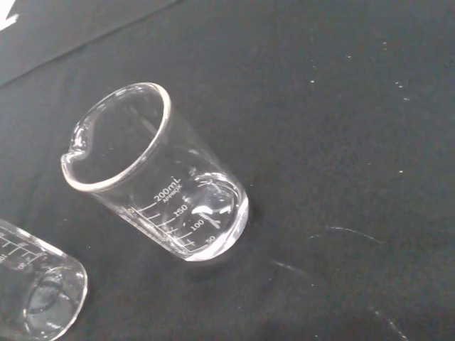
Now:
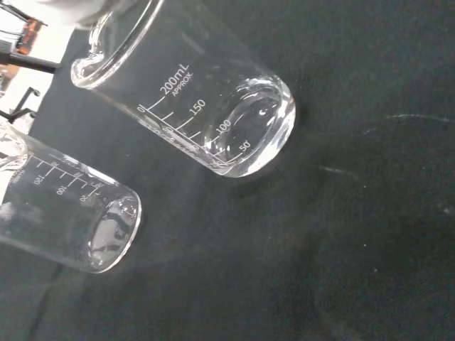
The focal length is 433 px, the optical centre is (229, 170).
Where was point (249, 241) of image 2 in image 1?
[211, 324]
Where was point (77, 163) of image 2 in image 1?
[29, 236]
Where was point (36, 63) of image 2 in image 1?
out of view
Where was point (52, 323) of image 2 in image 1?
out of view
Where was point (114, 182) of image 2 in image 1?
[62, 254]
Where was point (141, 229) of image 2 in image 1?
[88, 301]
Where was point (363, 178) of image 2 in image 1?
[311, 277]
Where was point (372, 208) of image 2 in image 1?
[320, 304]
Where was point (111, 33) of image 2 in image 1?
[97, 130]
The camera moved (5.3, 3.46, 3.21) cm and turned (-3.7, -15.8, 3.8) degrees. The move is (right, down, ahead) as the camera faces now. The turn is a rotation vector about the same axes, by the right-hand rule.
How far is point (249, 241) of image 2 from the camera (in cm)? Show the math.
Same point in image 1: (211, 324)
Lens distortion: small
Corrected for the turn = (211, 324) rotated by (3.7, 15.8, -3.8) degrees = (341, 294)
Disparity in x = 341 - 249 = 92 px
Pixels from centre = 341 - 229 = 112 px
Depth = (focal length × move right - pixels from centre × move ahead) / disparity = (433 × 5.3 - 112 × 3.21) / 92 = (2294.9 - 359.52) / 92 = 1935.38 / 92 = 21.0 cm
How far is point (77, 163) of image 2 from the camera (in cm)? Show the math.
Same point in image 1: (29, 236)
Lens distortion: small
Corrected for the turn = (29, 236) rotated by (3.7, 15.8, -3.8) degrees = (165, 212)
Disparity in x = 165 - 77 = 88 px
Pixels from centre = 165 - 229 = -64 px
Depth = (focal length × move right - pixels from centre × move ahead) / disparity = (433 × 5.3 - (-64) × 3.21) / 88 = (2294.9 - (-205.44)) / 88 = 2500.34 / 88 = 28.4 cm
